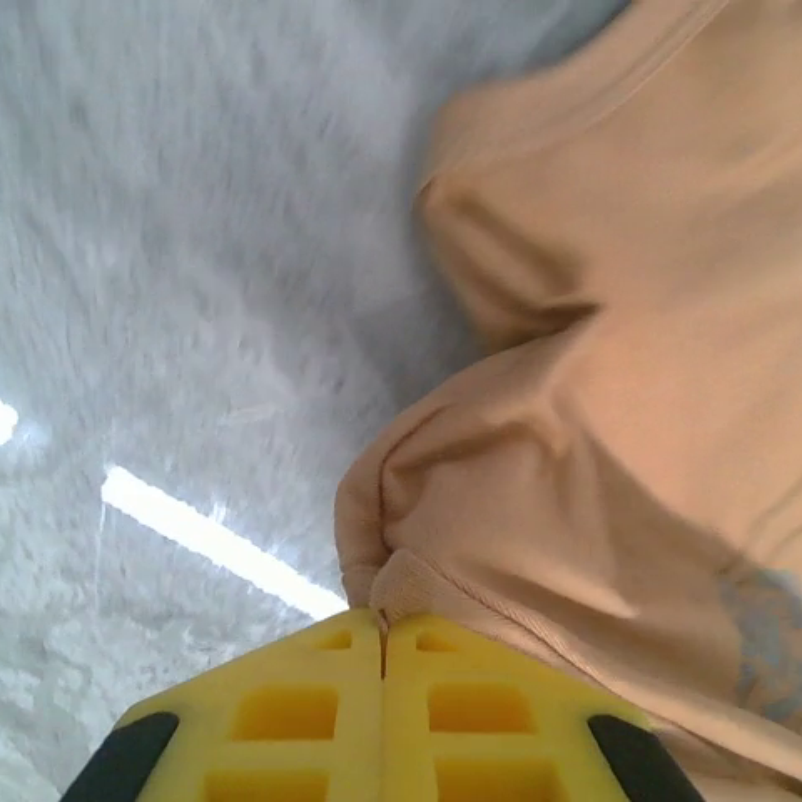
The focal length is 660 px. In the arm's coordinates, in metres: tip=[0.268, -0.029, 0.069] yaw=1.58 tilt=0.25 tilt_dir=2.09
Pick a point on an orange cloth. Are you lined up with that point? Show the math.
Orange cloth: at (649, 497)
Where the gripper would land: (346, 541)
Error right in the image ≈ 0.080 m
Error up in the image ≈ -0.012 m (measured in the arm's xy plane; from this camera angle, the point appears above the landing spot)
Image right, in the arm's axes = (cos(yaw), sin(yaw)) = (cos(1.58), sin(1.58)) = (-0.009, 1.000)
Image up, in the arm's axes = (-sin(yaw), cos(yaw)) = (-1.000, -0.009)
Move = error right × image right + error up × image up = 0.080 × (-0.009, 1.000) + (-0.012) × (-1.000, -0.009) = (0.011, 0.080) m
Goal = tip + move = (0.268, -0.029) + (0.011, 0.080) = (0.279, 0.051) m
Length of the move = √(0.011² + 0.080²) = 0.081 m
Lined up (within 0.02 m)? 0.081 ≥ 0.02, so no
